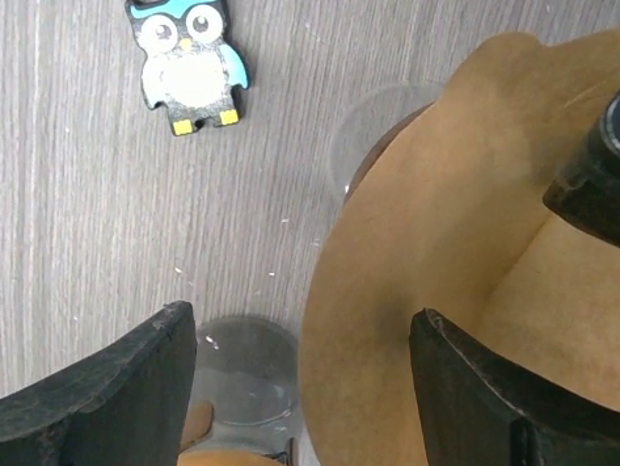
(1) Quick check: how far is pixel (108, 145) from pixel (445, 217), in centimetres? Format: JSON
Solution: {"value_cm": 23.9}
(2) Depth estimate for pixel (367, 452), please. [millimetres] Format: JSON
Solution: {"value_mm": 142}
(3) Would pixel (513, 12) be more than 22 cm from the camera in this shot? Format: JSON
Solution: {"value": true}
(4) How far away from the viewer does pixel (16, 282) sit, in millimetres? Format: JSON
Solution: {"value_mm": 341}
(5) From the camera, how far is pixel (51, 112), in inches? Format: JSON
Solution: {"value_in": 12.3}
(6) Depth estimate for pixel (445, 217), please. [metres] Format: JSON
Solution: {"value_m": 0.133}
